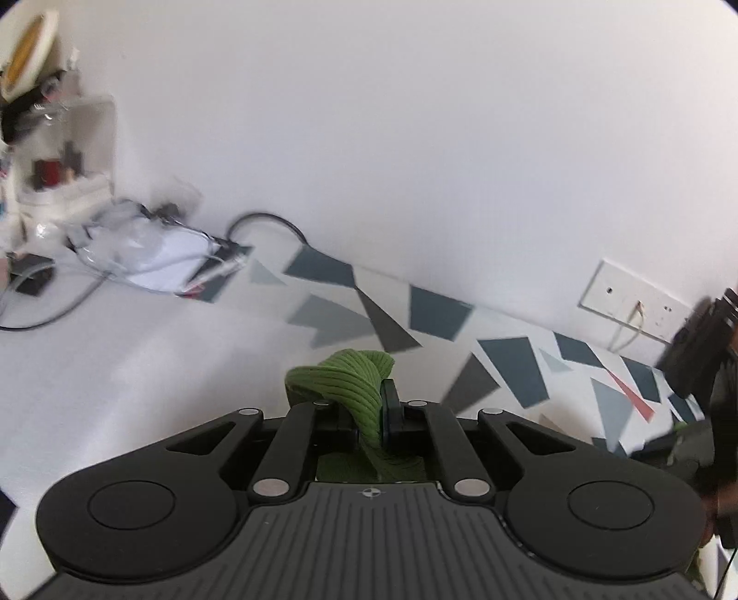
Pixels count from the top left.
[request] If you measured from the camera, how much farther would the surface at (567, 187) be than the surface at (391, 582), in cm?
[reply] 37.6 cm
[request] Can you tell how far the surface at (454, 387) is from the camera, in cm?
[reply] 36.6 cm
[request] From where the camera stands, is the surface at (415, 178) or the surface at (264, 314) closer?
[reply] the surface at (264, 314)
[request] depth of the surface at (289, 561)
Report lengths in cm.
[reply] 4.0 cm
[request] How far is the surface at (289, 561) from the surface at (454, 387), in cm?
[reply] 34.6 cm
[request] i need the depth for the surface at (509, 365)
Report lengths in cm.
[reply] 42.1 cm
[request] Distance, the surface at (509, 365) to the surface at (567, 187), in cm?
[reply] 26.6 cm
